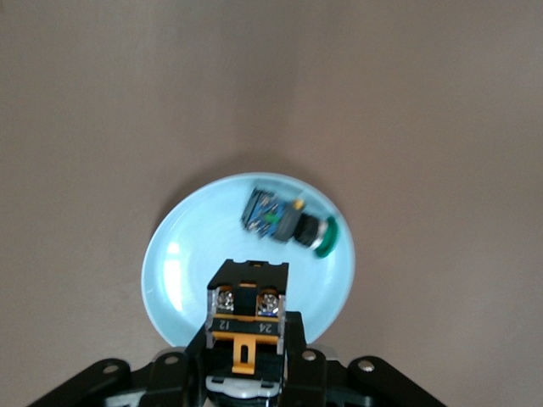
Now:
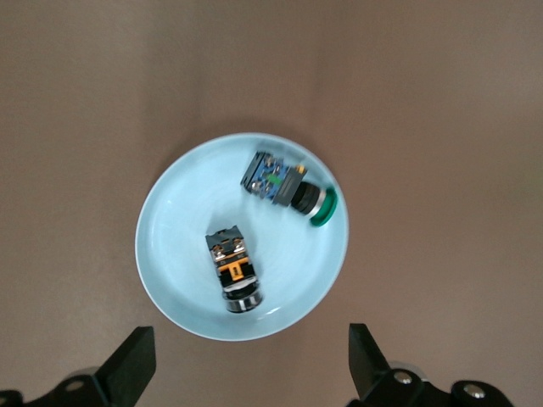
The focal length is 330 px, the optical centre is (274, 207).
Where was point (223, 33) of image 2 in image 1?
[211, 74]
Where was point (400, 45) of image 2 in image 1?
[401, 61]
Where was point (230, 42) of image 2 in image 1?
[218, 83]
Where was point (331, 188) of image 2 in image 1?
[332, 218]
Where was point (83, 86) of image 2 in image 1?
[80, 143]
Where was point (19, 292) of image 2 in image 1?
[44, 334]
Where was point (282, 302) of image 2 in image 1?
hidden
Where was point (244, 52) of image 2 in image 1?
[234, 91]
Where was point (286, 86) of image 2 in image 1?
[280, 119]
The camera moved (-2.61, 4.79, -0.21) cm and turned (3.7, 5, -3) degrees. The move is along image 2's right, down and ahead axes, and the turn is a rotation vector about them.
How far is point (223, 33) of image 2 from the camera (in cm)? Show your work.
In image 1: (211, 74)
Lens distortion: small
Corrected for the turn = (211, 74) rotated by (-3.7, -5, 3) degrees = (189, 92)
Shift in y = 92 − 33 = 59 px
Pixels from centre = 92 − 207 = -115 px
Depth = (focal length × move down − pixels from centre × move ahead) / shift = (330 × 4.79 − (-115) × (-0.21)) / 59 = (1580.7 − 24.15) / 59 = 1556.55 / 59 = 26.4 cm
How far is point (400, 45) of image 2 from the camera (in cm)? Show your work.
In image 1: (401, 61)
Lens distortion: small
Corrected for the turn = (401, 61) rotated by (-3.7, -5, 3) degrees = (373, 95)
Shift in y = 95 − 45 = 50 px
Pixels from centre = 95 − 207 = -112 px
Depth = (focal length × move down − pixels from centre × move ahead) / shift = (330 × 4.79 − (-112) × (-0.21)) / 50 = (1580.7 − 23.52) / 50 = 1557.18 / 50 = 31.1 cm
